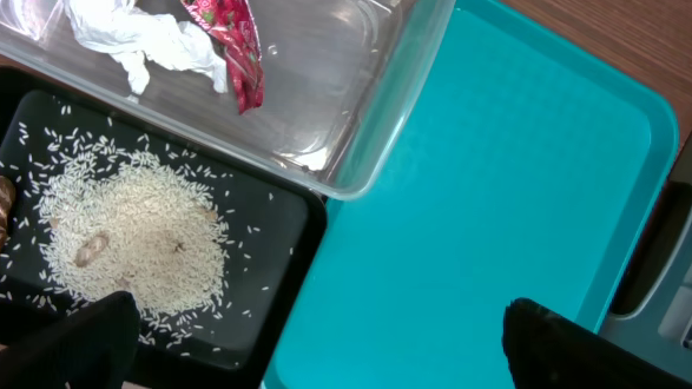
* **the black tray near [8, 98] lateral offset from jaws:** left 9.5 inches
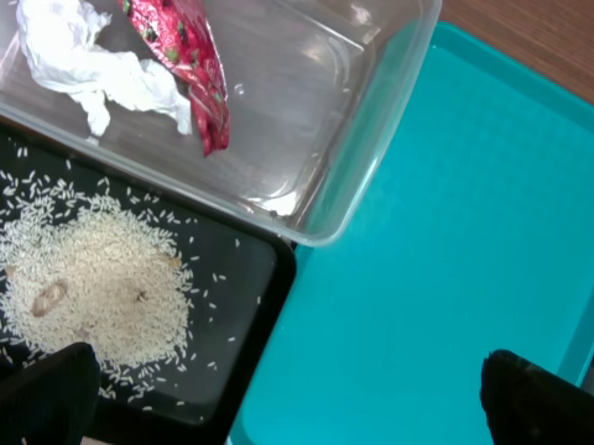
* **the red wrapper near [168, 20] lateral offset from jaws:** left 3.5 inches
